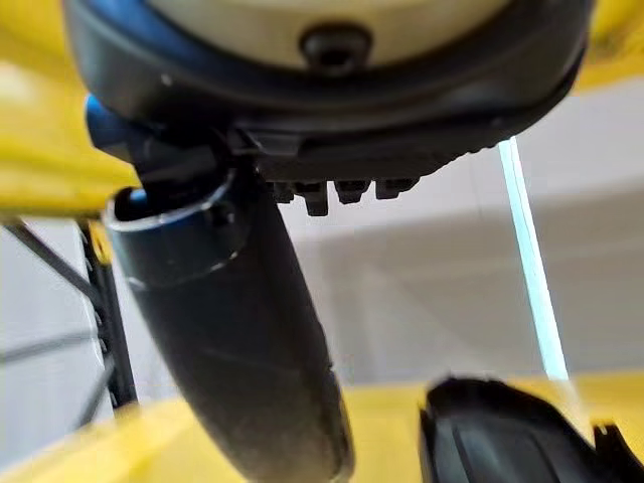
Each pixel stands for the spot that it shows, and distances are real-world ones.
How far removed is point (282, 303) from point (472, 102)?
5.3 centimetres

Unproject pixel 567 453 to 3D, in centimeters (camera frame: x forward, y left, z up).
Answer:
(11.1, -9.1, -7.5)

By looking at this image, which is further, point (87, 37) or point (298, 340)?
point (298, 340)

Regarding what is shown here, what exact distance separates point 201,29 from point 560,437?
16.6 centimetres

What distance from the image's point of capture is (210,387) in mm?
71

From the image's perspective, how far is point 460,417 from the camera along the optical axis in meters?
0.13

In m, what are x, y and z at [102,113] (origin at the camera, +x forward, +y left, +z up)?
(0.056, 0.040, 0.025)

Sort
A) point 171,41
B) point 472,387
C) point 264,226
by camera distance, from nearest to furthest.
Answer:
point 171,41 → point 264,226 → point 472,387

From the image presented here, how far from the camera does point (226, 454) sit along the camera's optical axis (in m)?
0.08

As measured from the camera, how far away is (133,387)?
0.69m

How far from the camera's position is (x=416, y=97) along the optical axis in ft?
0.17

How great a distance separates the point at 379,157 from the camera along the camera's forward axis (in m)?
0.07

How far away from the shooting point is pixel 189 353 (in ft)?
0.22

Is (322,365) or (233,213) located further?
(322,365)

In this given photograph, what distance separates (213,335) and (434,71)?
6.4 cm

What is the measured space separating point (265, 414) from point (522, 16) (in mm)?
91

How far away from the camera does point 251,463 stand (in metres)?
0.08

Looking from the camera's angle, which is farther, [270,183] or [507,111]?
[270,183]

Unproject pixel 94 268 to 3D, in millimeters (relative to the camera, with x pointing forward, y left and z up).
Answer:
(649, 477, -39)

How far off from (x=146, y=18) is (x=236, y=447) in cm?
9.3

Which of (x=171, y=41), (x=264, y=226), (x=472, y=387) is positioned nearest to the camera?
(x=171, y=41)

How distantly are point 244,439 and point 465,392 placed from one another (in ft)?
0.33

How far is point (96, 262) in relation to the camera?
25.58 inches
